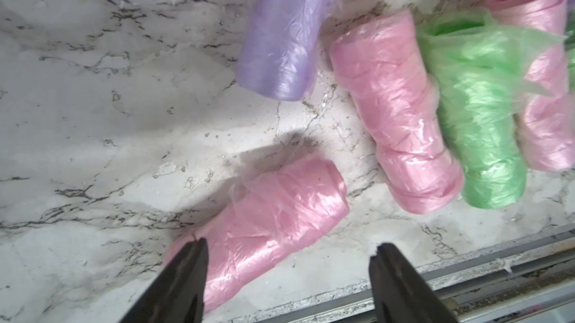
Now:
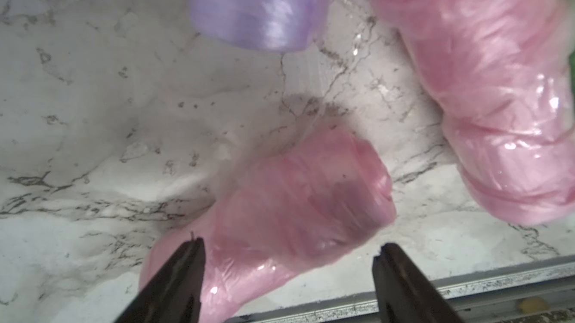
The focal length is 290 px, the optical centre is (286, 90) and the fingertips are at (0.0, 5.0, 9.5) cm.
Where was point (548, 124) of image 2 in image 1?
[429, 147]
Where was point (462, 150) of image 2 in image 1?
[387, 166]
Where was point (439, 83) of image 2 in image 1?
[372, 123]
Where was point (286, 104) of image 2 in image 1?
[278, 137]
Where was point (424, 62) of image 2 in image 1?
[363, 111]
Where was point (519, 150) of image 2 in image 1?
[416, 164]
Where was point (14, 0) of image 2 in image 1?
[105, 58]
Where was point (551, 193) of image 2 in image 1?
[435, 190]
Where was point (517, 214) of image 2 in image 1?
[419, 206]
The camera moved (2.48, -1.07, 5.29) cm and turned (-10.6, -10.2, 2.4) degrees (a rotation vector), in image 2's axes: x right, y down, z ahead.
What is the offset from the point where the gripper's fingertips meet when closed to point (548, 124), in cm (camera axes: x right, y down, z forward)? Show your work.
Same point in image 1: (429, 147)
Lens distortion: small
Corrected for the turn = (429, 147) rotated by (10.6, 10.2, -2.4) degrees = (498, 88)
Disparity in x = 498 - 548 = -50 px
Pixels from centre = 498 - 286 = 212 px
Depth = (focal length * move right - pixels from centre * move ahead) / disparity = (290 * 2.48 - 212 * 5.29) / (-50) = (719.2 - 1121.48) / (-50) = -402.28 / (-50) = 8.0 cm
Right of the camera = (x - centre x) * depth / focal length = (548 - 286) * 8.0 / 290 = 7.2 cm
Down from the camera = (y - centre y) * depth / focal length = (124 - 90) * 8.0 / 290 = 0.9 cm
From the fingertips = (right, down, depth) - fingertips = (7.2, 0.9, 8.0) - (0.0, 5.0, 9.5) = (7.2, -4.1, -1.5) cm
Is that point where the fingertips would close? no
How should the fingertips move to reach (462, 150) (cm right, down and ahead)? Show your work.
Same point in image 1: (387, 166)
Lens distortion: small, but non-square pixels can throw off triangulation
Depth: about 8.9 cm
Right of the camera = (x - centre x) * depth / focal length = (462 - 286) * 8.9 / 290 = 5.4 cm
Down from the camera = (y - centre y) * depth / focal length = (150 - 90) * 8.9 / 290 = 1.8 cm
From the fingertips = (right, down, depth) - fingertips = (5.4, 1.8, 8.9) - (0.0, 5.0, 9.5) = (5.4, -3.2, -0.6) cm
Is that point where the fingertips would close? no
